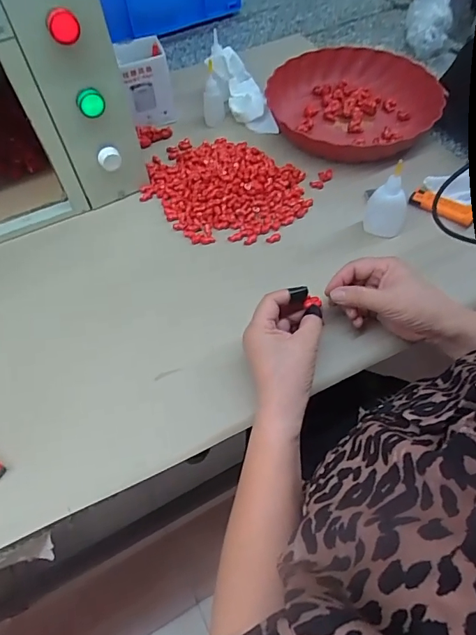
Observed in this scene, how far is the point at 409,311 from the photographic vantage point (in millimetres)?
424

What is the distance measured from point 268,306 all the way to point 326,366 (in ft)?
0.314

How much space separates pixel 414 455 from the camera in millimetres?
236

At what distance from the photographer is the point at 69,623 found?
95.6 centimetres

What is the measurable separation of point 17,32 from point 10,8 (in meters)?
0.020

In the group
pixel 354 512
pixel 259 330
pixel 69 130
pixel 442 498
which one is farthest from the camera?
pixel 69 130

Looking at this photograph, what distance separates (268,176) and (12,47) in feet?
1.032

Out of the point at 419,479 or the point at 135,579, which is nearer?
the point at 419,479

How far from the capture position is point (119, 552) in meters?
1.014

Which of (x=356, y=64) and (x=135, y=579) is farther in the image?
(x=135, y=579)

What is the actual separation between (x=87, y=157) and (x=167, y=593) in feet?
3.025

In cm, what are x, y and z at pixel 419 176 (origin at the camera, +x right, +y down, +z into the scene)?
(24.4, -18.9, 60.1)

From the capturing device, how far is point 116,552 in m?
1.013

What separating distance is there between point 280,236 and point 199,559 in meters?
0.814

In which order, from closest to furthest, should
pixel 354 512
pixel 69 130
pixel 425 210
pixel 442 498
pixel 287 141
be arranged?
pixel 442 498, pixel 354 512, pixel 69 130, pixel 425 210, pixel 287 141

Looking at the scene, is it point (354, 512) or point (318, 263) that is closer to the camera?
point (354, 512)

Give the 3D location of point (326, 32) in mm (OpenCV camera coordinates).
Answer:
(167, -534, 836)

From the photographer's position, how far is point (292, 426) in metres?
0.387

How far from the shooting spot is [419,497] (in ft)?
0.741

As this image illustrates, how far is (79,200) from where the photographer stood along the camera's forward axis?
0.579 meters

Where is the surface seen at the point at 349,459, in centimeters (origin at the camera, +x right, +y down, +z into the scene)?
(7.8, 9.9, 31.2)

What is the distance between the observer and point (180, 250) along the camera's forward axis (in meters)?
0.561

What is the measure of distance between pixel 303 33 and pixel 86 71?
0.510m
